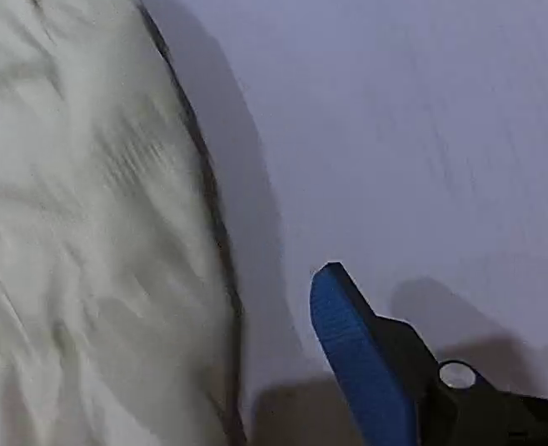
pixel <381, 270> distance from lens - 16.4 centimetres
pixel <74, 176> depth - 15.4 centimetres
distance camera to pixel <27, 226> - 15.6 centimetres
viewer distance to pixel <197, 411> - 13.4 centimetres
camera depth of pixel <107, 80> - 15.2 centimetres
